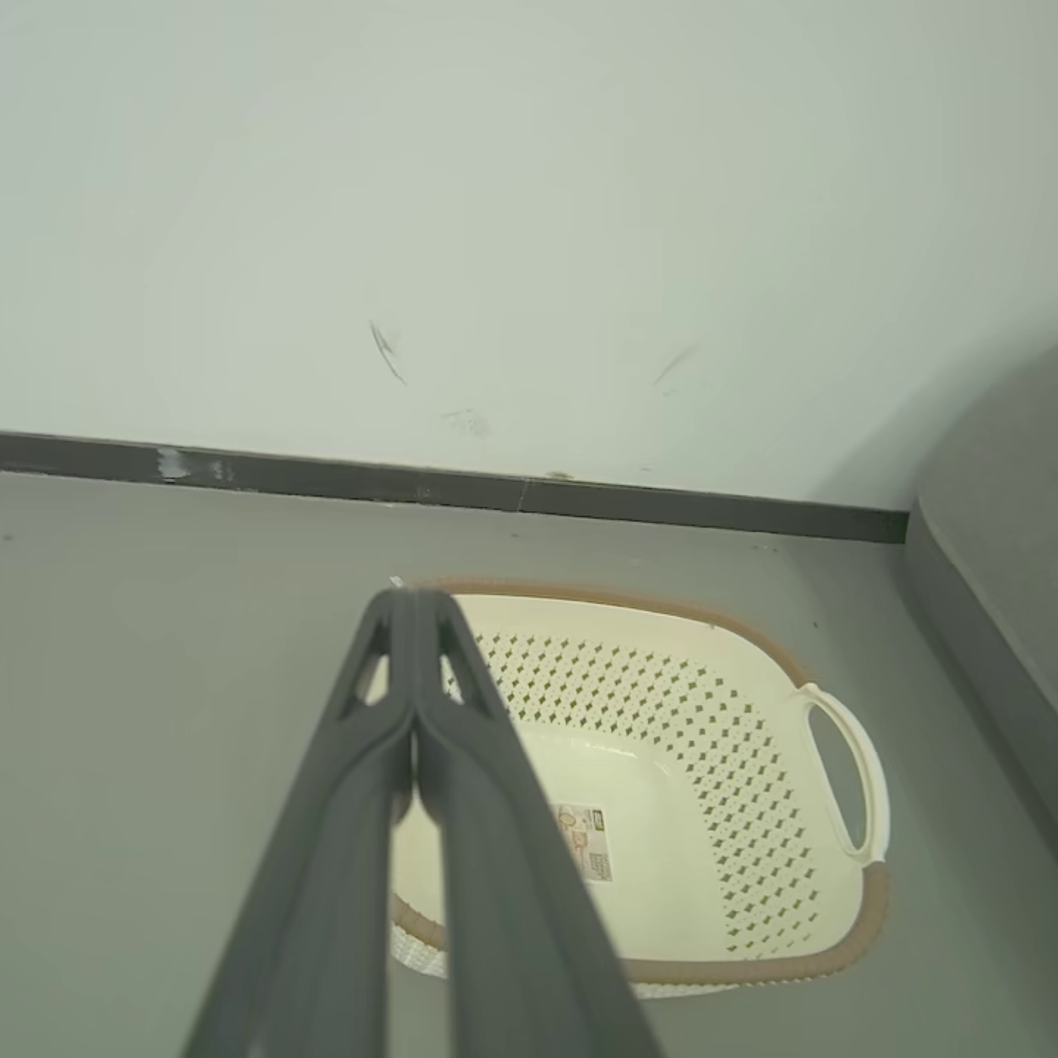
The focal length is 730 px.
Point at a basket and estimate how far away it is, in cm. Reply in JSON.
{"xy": [661, 704], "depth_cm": 55.1}
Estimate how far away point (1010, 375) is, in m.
0.619
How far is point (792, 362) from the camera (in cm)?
65.6
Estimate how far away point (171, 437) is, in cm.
71.8
